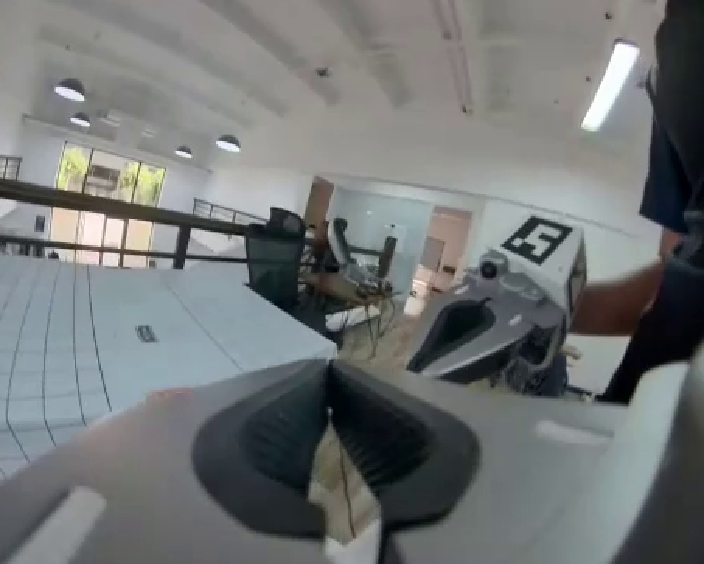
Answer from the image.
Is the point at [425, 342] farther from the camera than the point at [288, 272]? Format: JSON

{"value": false}

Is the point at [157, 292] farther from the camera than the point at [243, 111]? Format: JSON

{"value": false}

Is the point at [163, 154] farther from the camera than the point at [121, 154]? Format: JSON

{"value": true}

